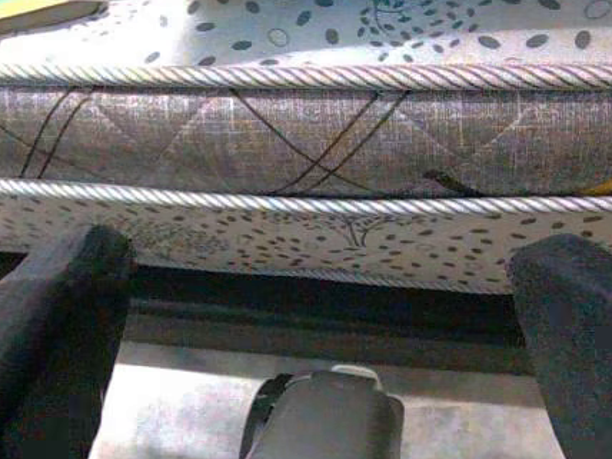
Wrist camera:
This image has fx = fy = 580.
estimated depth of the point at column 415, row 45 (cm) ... 24
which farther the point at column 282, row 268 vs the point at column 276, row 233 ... point at column 282, row 268
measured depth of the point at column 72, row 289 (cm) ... 7
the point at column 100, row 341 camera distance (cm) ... 8
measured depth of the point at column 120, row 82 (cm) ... 26
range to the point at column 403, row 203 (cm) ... 27
